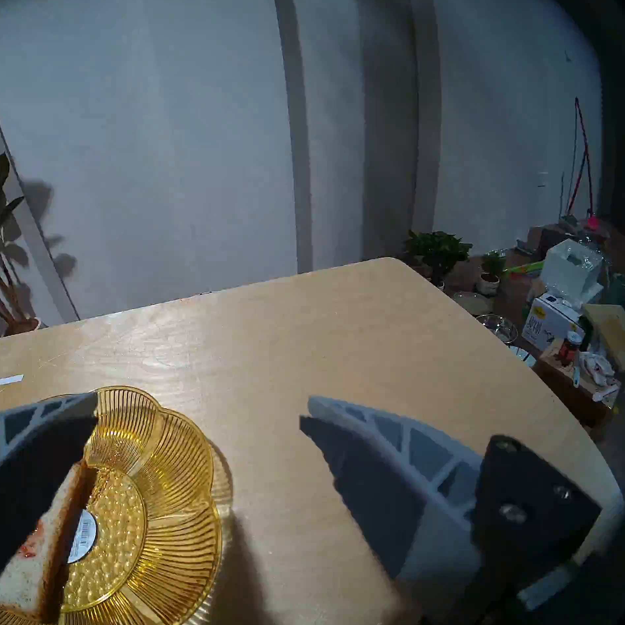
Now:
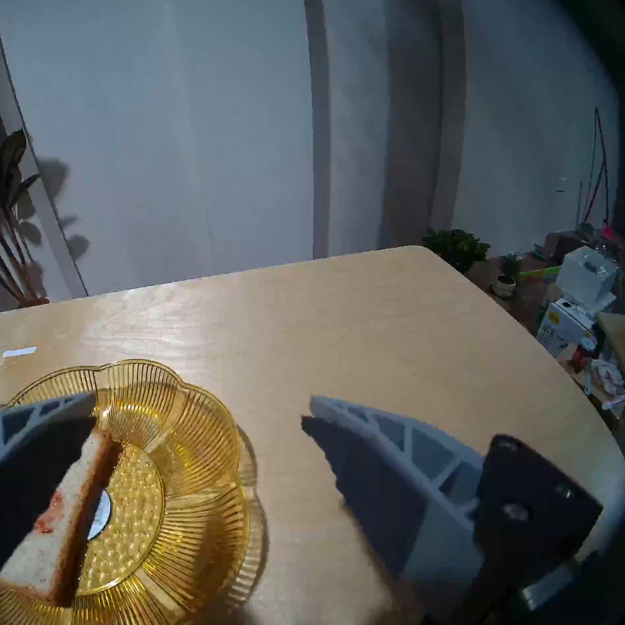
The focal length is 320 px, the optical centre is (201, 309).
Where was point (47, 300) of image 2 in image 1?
[35, 321]
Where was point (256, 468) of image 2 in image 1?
[232, 486]
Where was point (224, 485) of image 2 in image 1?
[200, 505]
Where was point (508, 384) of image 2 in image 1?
[478, 392]
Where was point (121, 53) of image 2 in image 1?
[99, 74]
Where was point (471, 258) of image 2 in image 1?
[453, 258]
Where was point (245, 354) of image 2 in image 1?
[223, 374]
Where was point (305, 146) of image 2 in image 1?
[284, 159]
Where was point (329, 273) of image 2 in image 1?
[303, 289]
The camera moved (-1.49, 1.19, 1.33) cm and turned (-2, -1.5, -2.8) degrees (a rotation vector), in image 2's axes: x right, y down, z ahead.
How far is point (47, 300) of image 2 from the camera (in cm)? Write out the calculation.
Match in image 1: (35, 321)
Lens distortion: small
With the camera's turn undone = (35, 321) rotated by (2, 1.5, 2.8) degrees = (45, 302)
Parallax in x = 45 − 47 = -2 px, too small to triangulate
Depth by eye ≈ 162.0 cm
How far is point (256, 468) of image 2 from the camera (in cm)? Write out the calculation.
Match in image 1: (232, 486)
Lens distortion: too large to triangulate
Depth by eye ≈ 21.0 cm
